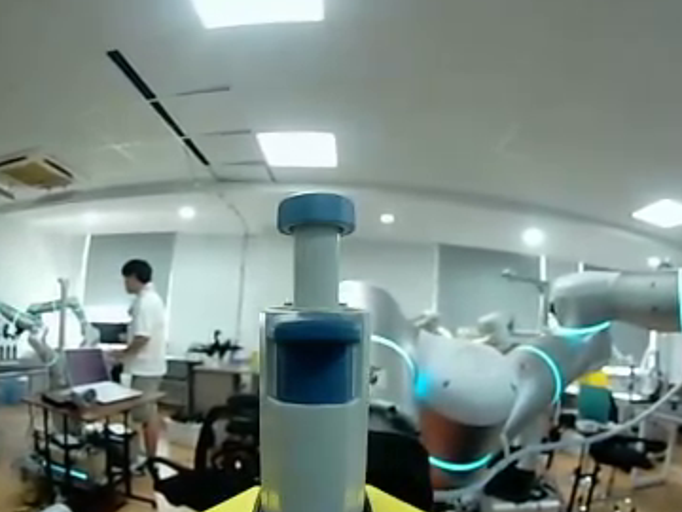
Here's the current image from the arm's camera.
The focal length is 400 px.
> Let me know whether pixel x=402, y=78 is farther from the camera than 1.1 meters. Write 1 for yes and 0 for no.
1
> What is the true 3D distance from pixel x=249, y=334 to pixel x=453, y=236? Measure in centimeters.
Around 294.7 centimeters.
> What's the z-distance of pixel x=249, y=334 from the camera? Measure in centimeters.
It's 508.4 centimeters away.
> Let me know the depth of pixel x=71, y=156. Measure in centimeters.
Roughly 299.7 centimeters from the viewpoint.
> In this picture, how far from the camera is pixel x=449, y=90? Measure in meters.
About 2.266 meters.
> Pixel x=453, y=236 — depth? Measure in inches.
199.6 inches from the camera.
